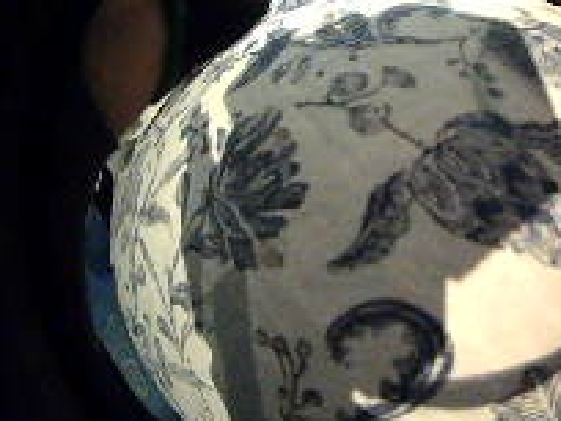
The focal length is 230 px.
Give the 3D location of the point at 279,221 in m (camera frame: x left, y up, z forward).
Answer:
(0.001, -0.005, 0.101)

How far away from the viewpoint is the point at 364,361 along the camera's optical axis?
0.066 m

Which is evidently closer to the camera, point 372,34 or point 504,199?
point 504,199

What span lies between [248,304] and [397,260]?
0.218 ft

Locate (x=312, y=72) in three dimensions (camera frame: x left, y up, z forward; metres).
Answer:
(-0.012, 0.081, 0.121)

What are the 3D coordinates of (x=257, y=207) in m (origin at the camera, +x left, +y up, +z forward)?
(0.011, 0.001, 0.110)

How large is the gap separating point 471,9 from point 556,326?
0.198 m

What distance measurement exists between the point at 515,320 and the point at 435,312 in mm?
29

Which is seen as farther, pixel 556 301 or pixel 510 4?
pixel 510 4

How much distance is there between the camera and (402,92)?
0.084 m

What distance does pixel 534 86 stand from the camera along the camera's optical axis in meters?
0.043

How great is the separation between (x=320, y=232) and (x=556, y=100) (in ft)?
0.427

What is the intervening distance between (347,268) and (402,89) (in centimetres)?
8.4

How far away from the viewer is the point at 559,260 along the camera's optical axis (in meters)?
0.032

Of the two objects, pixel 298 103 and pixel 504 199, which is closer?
pixel 504 199

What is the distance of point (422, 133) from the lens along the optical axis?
7.4 centimetres

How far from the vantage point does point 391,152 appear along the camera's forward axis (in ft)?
0.261

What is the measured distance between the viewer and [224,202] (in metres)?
0.125

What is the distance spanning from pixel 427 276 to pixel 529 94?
99 mm

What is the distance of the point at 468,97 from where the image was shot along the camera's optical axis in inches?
2.54

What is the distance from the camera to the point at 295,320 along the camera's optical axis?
8.4cm
